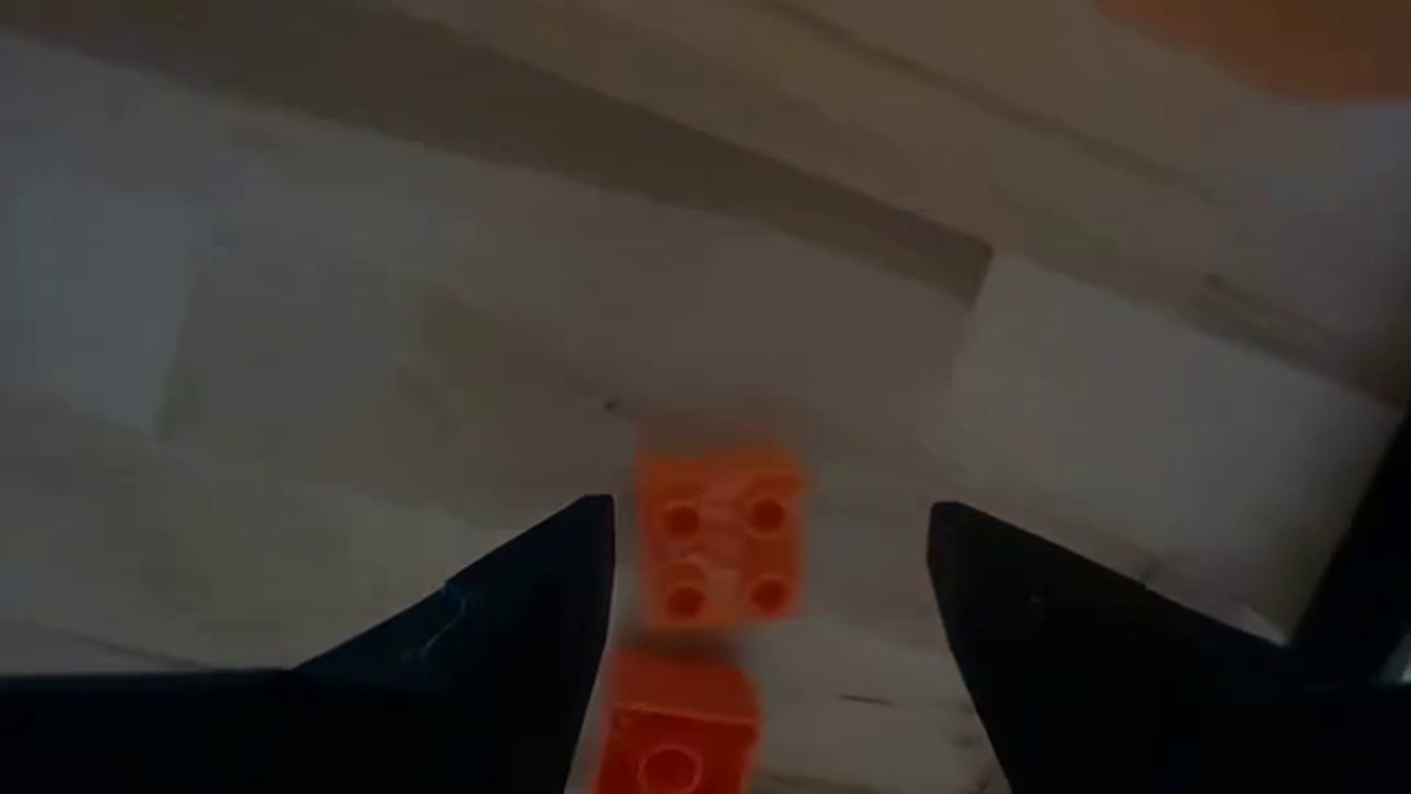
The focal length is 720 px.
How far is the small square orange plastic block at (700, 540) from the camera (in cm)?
14.0
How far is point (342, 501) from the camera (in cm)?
15.0
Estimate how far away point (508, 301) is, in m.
0.15
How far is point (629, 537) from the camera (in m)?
0.16
